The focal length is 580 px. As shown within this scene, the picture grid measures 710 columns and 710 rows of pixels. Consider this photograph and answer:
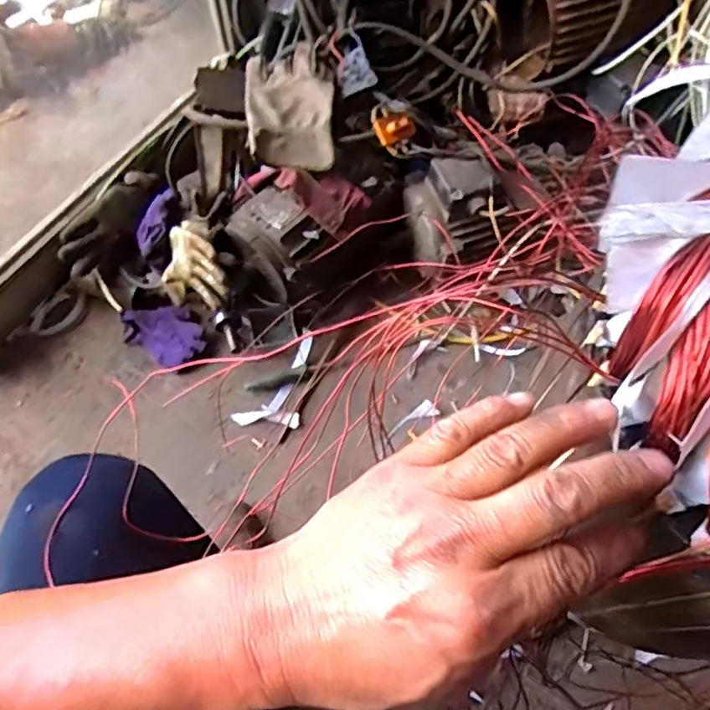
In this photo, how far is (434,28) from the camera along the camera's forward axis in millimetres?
1004

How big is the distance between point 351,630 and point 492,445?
8.7 centimetres

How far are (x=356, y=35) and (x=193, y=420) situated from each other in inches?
25.14

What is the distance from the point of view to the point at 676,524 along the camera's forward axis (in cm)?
24.3

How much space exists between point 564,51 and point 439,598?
92.3 centimetres

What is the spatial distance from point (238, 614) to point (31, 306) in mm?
862

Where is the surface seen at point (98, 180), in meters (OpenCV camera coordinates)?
(-0.414, -0.281, 0.936)

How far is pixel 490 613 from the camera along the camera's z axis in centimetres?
19.8

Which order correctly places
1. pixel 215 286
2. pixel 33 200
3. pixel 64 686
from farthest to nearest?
pixel 33 200 → pixel 215 286 → pixel 64 686

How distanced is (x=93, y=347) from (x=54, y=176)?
374 mm

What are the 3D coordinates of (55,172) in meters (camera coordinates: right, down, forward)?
(-0.550, -0.334, 1.066)

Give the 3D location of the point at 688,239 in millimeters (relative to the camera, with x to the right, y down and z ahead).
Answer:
(134, -46, 234)

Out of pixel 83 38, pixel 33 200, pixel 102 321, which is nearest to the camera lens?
pixel 102 321

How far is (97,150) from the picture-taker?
106.1 cm

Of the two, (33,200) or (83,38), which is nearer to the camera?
(33,200)

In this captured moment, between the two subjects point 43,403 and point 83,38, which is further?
point 83,38

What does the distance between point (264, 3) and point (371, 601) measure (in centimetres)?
103.0

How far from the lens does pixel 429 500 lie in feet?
0.731

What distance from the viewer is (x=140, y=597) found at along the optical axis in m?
0.242

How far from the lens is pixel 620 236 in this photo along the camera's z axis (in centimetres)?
23.7

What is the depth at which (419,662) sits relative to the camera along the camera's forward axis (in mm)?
203

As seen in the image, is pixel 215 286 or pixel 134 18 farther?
pixel 134 18

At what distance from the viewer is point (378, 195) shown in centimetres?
89.4
